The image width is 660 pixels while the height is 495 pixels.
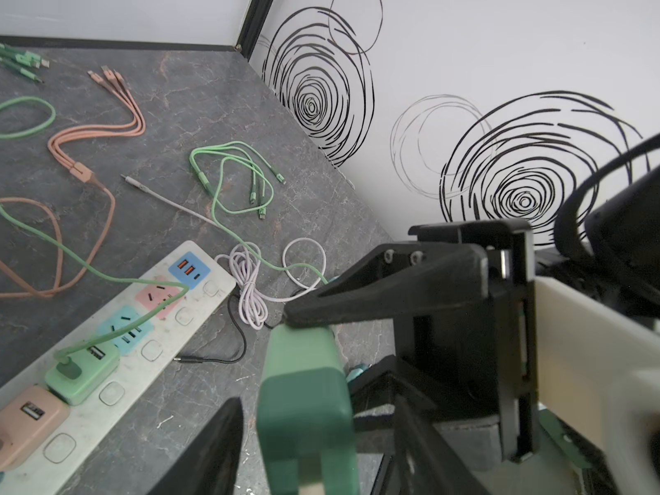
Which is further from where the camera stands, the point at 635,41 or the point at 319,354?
the point at 635,41

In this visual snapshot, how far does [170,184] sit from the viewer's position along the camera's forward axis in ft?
1.26

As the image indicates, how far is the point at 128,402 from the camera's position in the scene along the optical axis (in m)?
0.23

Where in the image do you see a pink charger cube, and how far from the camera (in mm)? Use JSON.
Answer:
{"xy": [18, 428], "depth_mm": 163}

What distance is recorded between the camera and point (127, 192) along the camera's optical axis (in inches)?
13.43

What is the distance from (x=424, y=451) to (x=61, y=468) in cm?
27.6

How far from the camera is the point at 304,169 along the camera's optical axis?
0.58 metres

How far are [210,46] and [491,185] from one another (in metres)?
0.66

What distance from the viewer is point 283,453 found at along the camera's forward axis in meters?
0.07

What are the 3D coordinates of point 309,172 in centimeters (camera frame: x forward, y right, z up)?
(59.0, -4.5, 14.9)

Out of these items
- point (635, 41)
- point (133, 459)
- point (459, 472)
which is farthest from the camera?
point (635, 41)

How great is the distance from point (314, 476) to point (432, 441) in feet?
0.11

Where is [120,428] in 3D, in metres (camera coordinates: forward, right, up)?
(0.243, -0.192, -0.155)

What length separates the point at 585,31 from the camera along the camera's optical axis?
0.43m

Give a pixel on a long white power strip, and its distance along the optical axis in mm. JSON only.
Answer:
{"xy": [219, 279], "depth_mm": 333}

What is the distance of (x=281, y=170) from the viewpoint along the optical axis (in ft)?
1.76

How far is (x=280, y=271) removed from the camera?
1.414ft

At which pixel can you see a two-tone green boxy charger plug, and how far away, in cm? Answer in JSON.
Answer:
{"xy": [298, 360], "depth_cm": 9.0}

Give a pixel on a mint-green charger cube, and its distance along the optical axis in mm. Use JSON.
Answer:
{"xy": [82, 374], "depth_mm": 190}

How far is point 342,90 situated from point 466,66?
0.25m

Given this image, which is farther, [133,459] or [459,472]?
[133,459]
